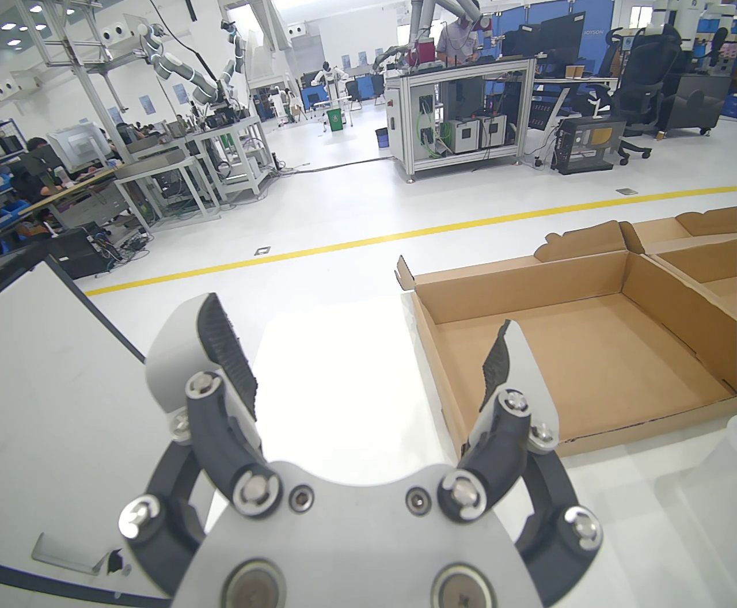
I need to know which of the spot at pixel (451, 124) and the spot at pixel (591, 475) is farther from the camera. the spot at pixel (451, 124)
Compare the depth of the spot at pixel (607, 162) and the spot at pixel (518, 219); which is closer to the camera? the spot at pixel (518, 219)
From this vantage point, how far off is the spot at pixel (420, 293)? (Unit: m) Round it. 0.40 meters
Which one is closer to the lens, the spot at pixel (272, 335) or the spot at pixel (507, 363), in this image? the spot at pixel (507, 363)
How long would a straight line from the spot at pixel (607, 162) to the spot at pixel (451, 124) be? (Unit: m) Round it. 1.56 meters
Checking: how far is the spot at pixel (591, 475) from the spot at pixel (518, 219)? (Unit: m) Round it. 2.10 meters
Next, the distance between the spot at pixel (507, 363) and the spot at pixel (420, 293). (Unit: m) Round it. 0.31 meters
